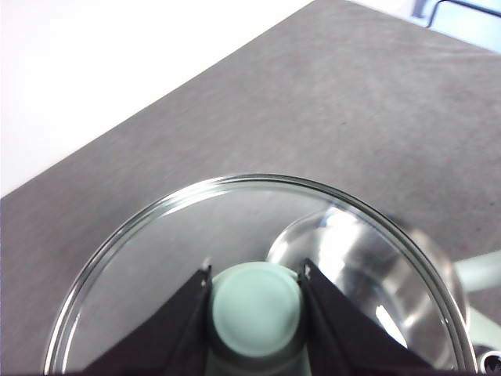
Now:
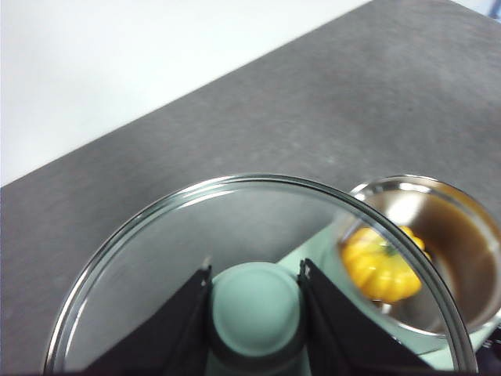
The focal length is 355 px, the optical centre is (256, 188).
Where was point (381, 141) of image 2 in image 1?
[318, 161]
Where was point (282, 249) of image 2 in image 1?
hidden
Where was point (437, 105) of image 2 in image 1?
[370, 115]
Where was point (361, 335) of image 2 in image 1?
on the gripper
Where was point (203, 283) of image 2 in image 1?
on the gripper
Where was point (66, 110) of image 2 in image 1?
out of view
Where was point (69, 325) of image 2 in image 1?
moved
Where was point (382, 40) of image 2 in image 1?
[307, 54]
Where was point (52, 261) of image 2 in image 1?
out of view
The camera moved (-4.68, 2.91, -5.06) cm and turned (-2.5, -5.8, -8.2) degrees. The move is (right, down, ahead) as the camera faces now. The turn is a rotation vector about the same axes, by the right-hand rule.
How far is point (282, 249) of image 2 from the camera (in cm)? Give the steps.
Same point in image 1: hidden, so can't triangulate
Depth ≈ 48.3 cm
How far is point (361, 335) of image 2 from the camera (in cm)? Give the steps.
Same point in image 1: it moves with the camera, so can't triangulate
Depth ≈ 7.7 cm
